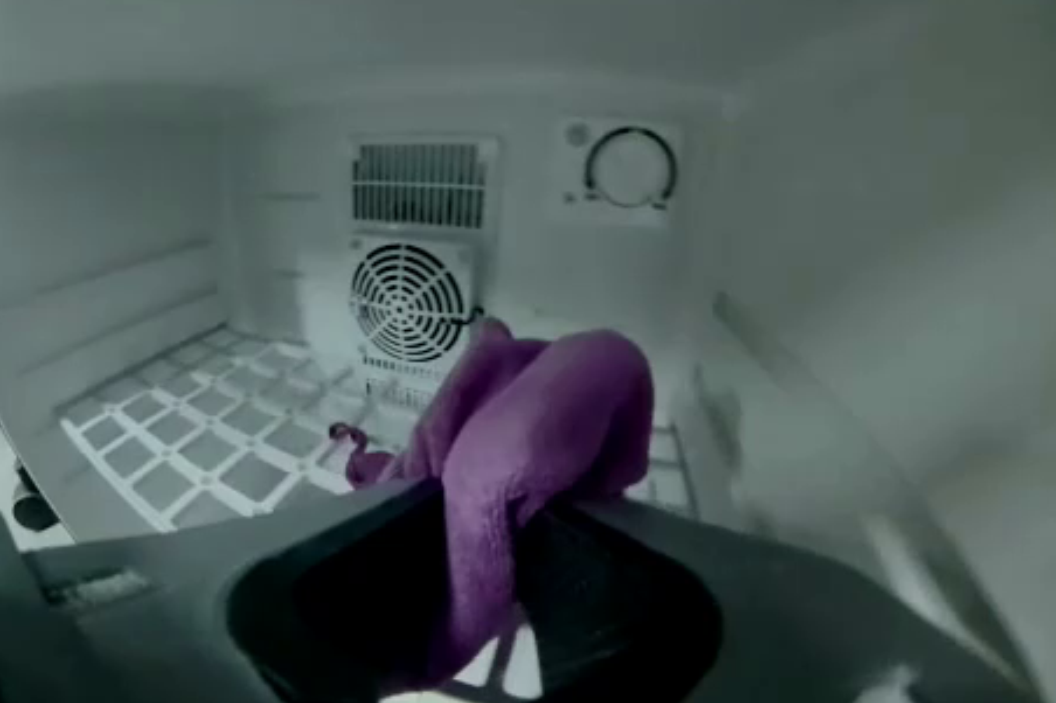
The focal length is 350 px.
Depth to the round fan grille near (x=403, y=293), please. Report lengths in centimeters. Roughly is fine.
21 centimeters
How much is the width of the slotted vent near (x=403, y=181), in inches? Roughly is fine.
2 inches
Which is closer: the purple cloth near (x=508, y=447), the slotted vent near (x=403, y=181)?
the purple cloth
